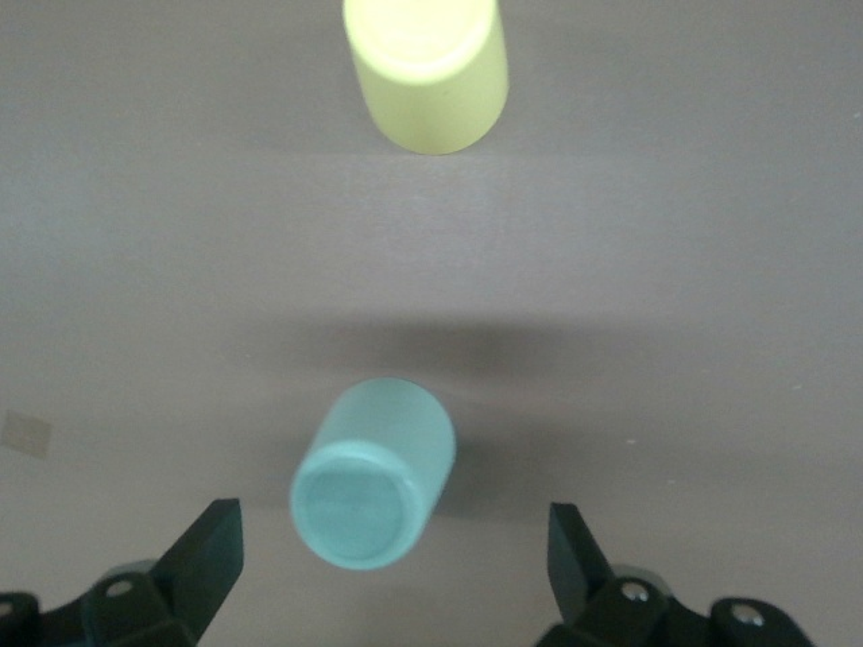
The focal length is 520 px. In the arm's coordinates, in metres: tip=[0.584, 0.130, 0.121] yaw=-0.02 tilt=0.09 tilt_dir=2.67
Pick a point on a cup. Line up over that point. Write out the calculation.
Cup: at (372, 469)
Spot straight below the gripper: (418, 457)
Offset right in the picture ≈ -0.017 m
Offset up in the picture ≈ 0.000 m
Picture right, in the arm's axes = (cos(yaw), sin(yaw)) = (cos(-0.02), sin(-0.02)) = (1.000, -0.020)
Picture up, in the arm's axes = (-sin(yaw), cos(yaw)) = (0.020, 1.000)
Move = offset right · picture right + offset up · picture up = -0.017 · (1.000, -0.020) + 0.000 · (0.020, 1.000) = (-0.017, 0.000) m
New position = tip + move = (0.584, 0.130) + (-0.017, 0.000) = (0.567, 0.130) m
Distance to move = √((-0.017)² + 0.000²) = 0.017 m
Lined up before the move (within 0.02 m)? 0.017 < 0.02, so yes
